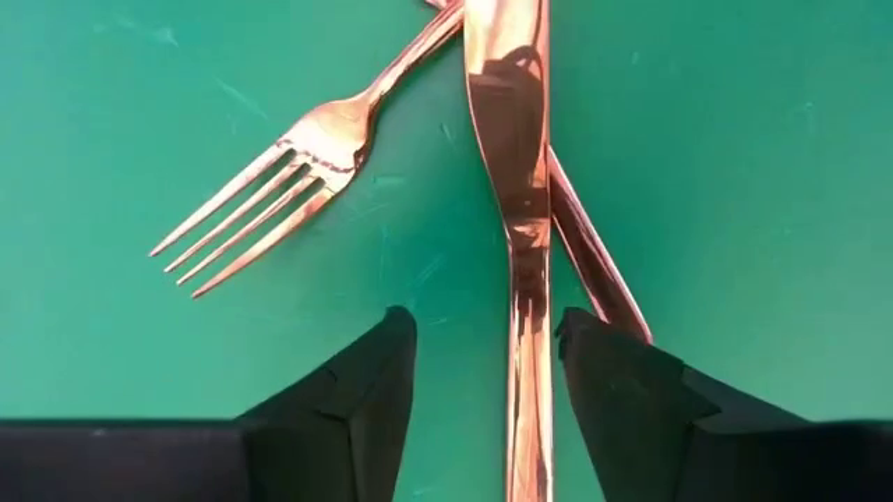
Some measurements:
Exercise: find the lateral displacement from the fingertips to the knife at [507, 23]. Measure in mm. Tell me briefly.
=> 3 millimetres to the right, more or less.
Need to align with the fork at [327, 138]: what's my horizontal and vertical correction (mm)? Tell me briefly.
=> 41 millimetres to the left and 44 millimetres up should do it.
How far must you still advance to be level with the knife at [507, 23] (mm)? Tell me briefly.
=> That'd be 19 millimetres.
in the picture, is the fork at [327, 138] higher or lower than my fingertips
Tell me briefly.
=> In the picture, the fork at [327, 138] appears higher than the fingertips.
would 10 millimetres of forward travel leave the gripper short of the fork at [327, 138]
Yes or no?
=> yes
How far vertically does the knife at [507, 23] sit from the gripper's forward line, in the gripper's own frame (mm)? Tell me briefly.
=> Offset is 70 millimetres up.
